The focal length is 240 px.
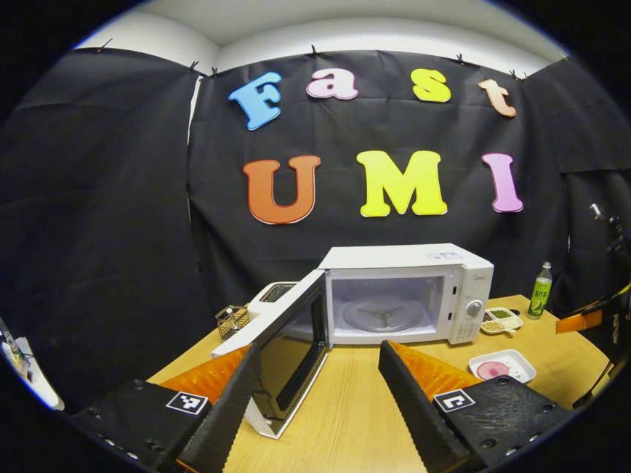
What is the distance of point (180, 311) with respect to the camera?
0.758 metres

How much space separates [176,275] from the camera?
30.17 inches

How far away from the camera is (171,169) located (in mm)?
763

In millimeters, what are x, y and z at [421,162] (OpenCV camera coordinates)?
(398, -327, 780)

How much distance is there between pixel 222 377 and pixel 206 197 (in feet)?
2.942

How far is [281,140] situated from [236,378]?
90.8 centimetres

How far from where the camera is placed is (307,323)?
1.335ft

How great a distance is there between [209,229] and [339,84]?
0.877 meters

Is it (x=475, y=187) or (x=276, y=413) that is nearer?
(x=276, y=413)

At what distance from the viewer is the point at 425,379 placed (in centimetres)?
8.4

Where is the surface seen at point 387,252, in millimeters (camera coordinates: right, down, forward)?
(188, 46, 580)

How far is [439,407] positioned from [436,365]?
43 mm

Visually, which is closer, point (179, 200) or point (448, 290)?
point (448, 290)

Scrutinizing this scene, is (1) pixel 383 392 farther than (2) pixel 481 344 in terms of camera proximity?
No

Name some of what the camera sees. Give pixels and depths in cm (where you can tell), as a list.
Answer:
- wire rack (231, 318)
- white microwave (407, 284)
- toaster (272, 293): 54.6 cm

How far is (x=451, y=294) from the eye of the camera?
438 millimetres

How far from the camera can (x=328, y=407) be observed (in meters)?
0.306

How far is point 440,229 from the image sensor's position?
772 millimetres
